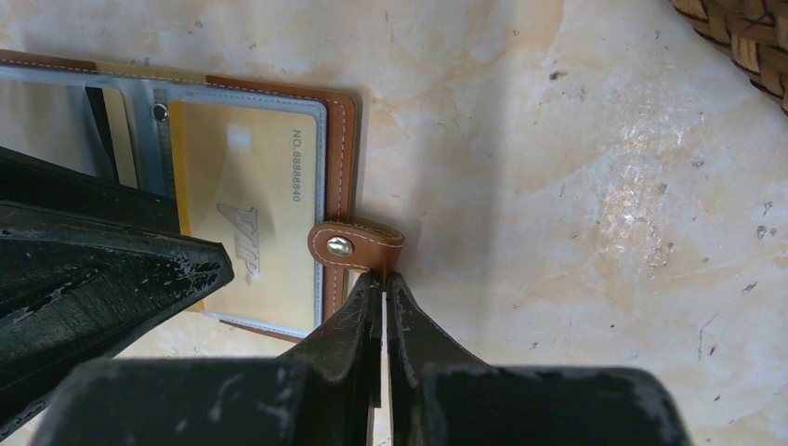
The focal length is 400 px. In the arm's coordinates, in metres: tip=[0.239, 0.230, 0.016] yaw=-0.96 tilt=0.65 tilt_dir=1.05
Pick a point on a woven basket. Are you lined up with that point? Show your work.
Woven basket: at (742, 25)
Going straight down, the gripper lands at: (386, 277)
Offset right in the image: about 0.086 m
Offset up in the image: about 0.080 m
Image right, in the arm's axes = (cos(yaw), sin(yaw)) = (cos(-0.96), sin(-0.96)) = (0.574, -0.819)
Image up, in the arm's axes = (-sin(yaw), cos(yaw)) = (0.819, 0.574)
Move = offset right * image right + offset up * image up = 0.086 * (0.574, -0.819) + 0.080 * (0.819, 0.574) = (0.115, -0.025) m
New position = tip + move = (0.239, 0.230) + (0.115, -0.025) = (0.354, 0.205) m
Length of the move = sqrt(0.115^2 + (-0.025)^2) = 0.118 m
Lined up (within 0.02 m)? 0.118 >= 0.02, so no
